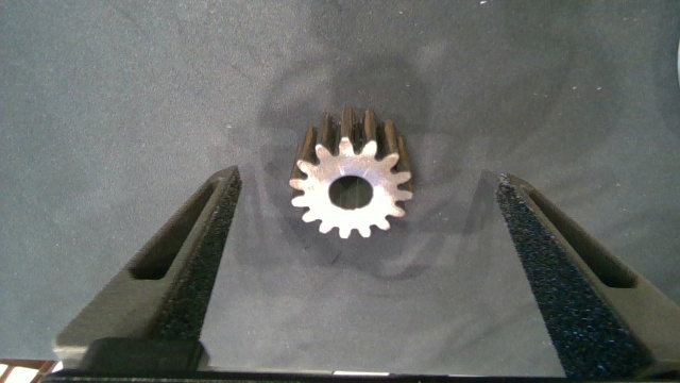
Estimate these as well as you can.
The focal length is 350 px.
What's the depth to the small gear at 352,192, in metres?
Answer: 0.124 m
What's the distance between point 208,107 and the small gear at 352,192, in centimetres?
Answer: 6.1 cm
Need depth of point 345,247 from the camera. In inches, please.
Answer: 6.6 in
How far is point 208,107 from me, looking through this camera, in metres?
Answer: 0.126 m
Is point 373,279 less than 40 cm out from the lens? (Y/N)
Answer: Y
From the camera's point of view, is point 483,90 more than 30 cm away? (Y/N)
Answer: N
